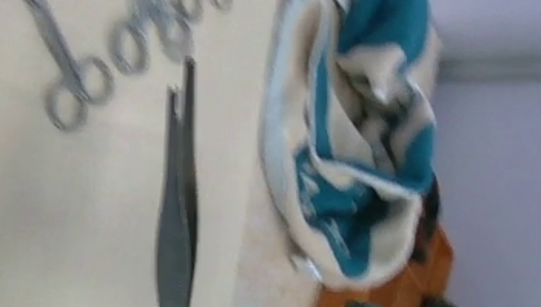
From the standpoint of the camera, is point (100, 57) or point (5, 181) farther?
point (100, 57)

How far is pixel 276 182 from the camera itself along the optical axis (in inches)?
22.79

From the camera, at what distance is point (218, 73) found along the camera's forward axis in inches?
19.89

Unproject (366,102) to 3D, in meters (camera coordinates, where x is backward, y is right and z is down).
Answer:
(-0.709, 0.094, -0.050)

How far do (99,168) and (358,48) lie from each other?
1.139ft

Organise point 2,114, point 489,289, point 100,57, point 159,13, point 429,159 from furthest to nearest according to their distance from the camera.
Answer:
point 489,289 → point 429,159 → point 159,13 → point 100,57 → point 2,114

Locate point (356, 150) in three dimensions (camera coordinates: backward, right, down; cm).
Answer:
(-64.9, 7.8, -0.1)

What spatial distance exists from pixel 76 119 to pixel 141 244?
0.101 metres

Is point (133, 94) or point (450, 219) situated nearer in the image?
point (133, 94)

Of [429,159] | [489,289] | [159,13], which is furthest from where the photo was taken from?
[489,289]

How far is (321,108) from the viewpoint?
24.64 inches

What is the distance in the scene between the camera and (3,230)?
1.099ft

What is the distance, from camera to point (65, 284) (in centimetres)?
37.6

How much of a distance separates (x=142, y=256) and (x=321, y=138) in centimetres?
24.0

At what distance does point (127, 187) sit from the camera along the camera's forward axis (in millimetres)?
422

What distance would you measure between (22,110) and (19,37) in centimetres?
3.8

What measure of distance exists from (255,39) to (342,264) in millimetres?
220

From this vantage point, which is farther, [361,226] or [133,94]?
[361,226]

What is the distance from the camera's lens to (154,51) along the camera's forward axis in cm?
43.9

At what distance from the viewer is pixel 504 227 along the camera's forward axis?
0.918 metres

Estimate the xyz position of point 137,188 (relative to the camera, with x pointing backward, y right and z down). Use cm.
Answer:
(-43.0, -8.7, 2.3)

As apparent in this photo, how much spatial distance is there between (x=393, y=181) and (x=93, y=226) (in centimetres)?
30.9

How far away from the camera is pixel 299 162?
1.993 feet
